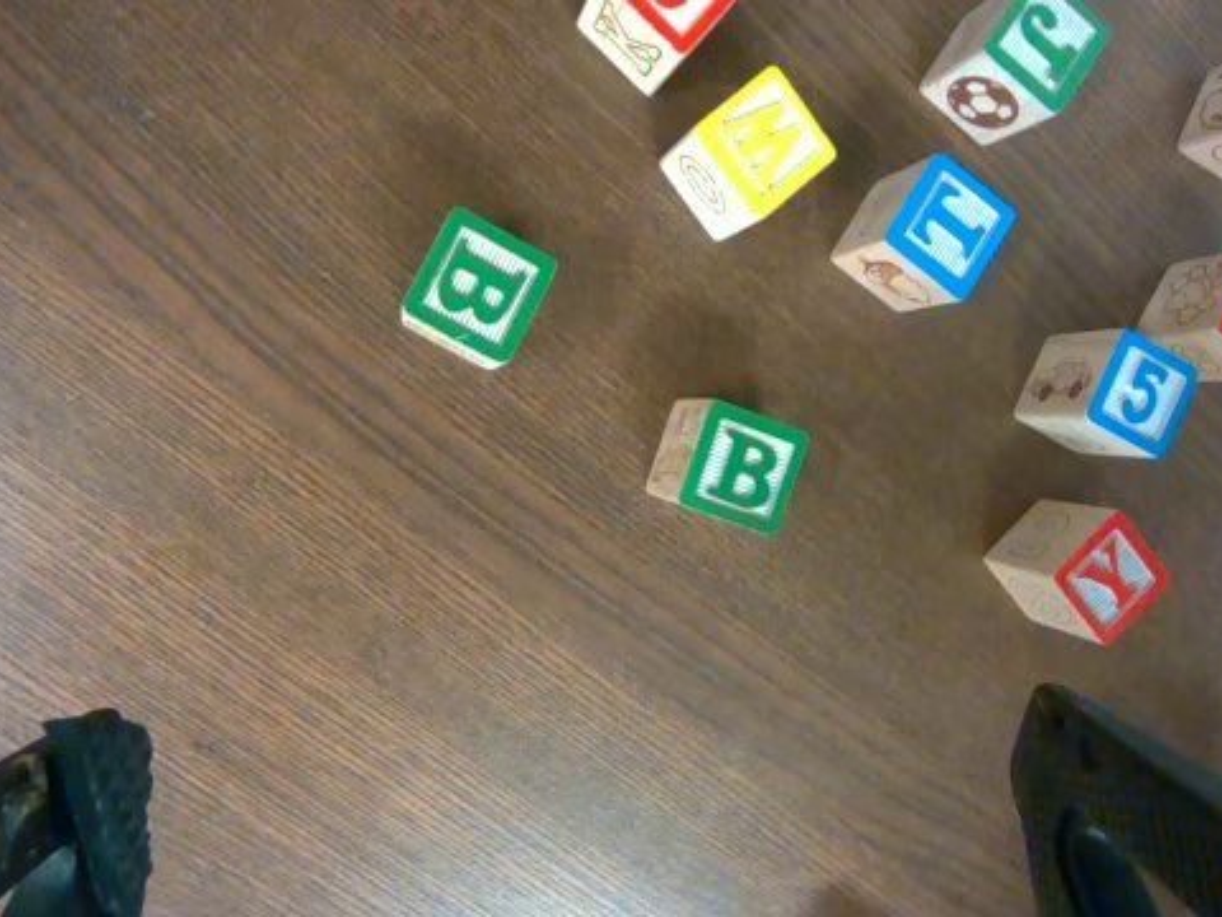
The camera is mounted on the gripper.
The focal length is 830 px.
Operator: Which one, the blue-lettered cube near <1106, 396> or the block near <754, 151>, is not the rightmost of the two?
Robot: The block
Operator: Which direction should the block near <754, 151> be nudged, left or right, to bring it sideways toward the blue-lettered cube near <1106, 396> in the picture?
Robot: Right
